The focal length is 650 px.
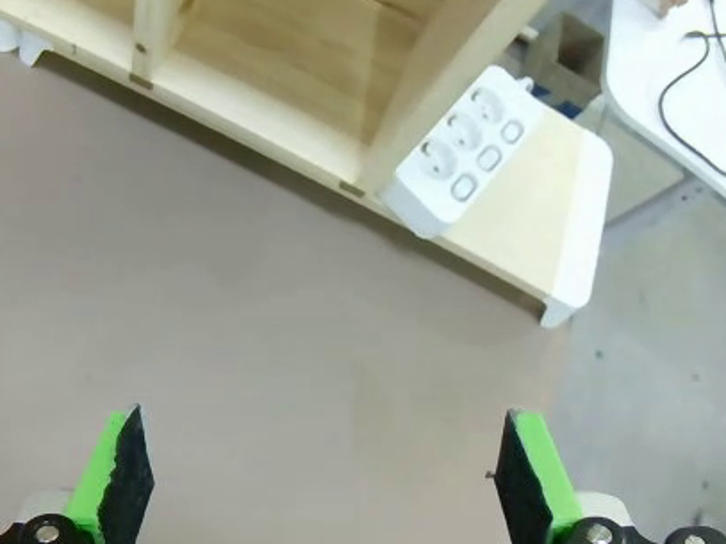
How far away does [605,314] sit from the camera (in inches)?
70.04

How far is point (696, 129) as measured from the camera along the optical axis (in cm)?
82.6

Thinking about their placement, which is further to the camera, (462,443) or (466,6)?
(462,443)

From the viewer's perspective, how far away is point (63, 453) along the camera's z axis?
16.91 inches

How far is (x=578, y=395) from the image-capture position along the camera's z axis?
166.1 cm

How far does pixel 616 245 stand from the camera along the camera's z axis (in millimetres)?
1165

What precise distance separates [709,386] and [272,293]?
1826 millimetres

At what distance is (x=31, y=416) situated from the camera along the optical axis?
428mm

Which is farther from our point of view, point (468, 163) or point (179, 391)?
point (468, 163)

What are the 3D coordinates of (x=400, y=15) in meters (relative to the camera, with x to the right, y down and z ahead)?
(0.038, -0.236, 0.562)

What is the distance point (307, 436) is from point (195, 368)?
0.341 feet

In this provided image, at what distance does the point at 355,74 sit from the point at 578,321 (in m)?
1.38

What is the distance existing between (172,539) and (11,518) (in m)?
0.12

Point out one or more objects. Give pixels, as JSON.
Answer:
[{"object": "cable", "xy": [671, 91]}]

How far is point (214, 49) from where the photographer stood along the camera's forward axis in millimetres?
493

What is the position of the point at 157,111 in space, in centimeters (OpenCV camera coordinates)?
(-18.0, -14.2, 53.6)

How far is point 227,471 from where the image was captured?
1.543ft

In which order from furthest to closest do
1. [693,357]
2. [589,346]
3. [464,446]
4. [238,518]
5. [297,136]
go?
[693,357], [589,346], [464,446], [297,136], [238,518]
